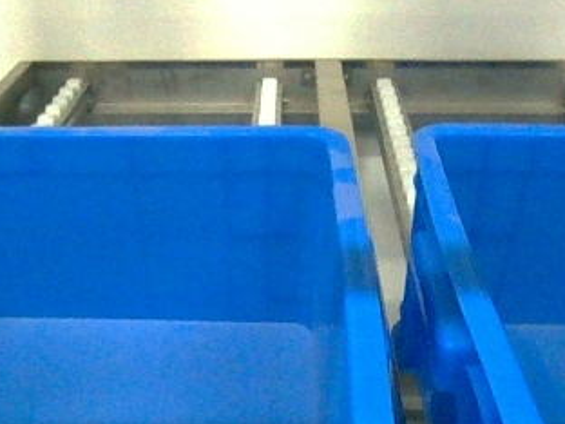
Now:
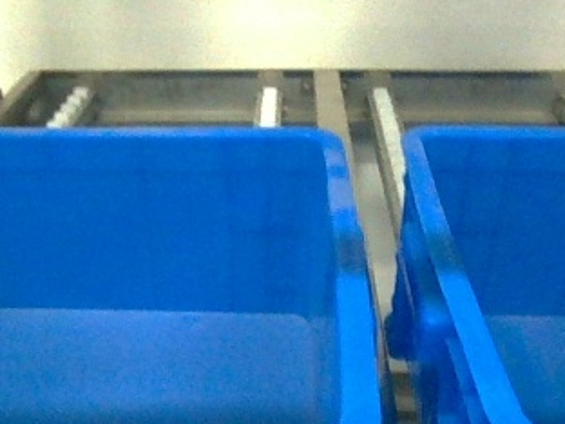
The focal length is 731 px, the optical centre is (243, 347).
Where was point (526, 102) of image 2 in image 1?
[534, 92]
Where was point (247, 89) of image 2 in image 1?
[246, 80]
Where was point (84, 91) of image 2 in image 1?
[77, 83]
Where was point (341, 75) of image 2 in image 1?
[343, 65]
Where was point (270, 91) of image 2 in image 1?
[270, 82]
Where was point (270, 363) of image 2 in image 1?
[271, 377]
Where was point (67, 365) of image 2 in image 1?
[56, 379]
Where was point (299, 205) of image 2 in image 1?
[302, 209]
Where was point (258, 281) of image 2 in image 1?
[258, 289]
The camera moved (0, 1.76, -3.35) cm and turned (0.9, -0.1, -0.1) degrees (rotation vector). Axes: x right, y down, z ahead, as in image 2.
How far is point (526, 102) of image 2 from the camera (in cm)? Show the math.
Same point in image 1: (534, 92)
Lens distortion: small
Without the rotation = (534, 92) rotated by (-0.9, 0.1, 0.1) degrees = (534, 105)
Shift in x = 534 - 526 = 8 px, too small to triangulate
Estimated depth ~ 109.3 cm
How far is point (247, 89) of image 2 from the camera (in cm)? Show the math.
Same point in image 1: (246, 80)
Lens distortion: small
Without the rotation = (246, 80) rotated by (-0.9, 0.1, 0.1) degrees = (248, 93)
Shift in y = 93 - 89 = 4 px, too small to triangulate
Estimated depth ~ 111.3 cm
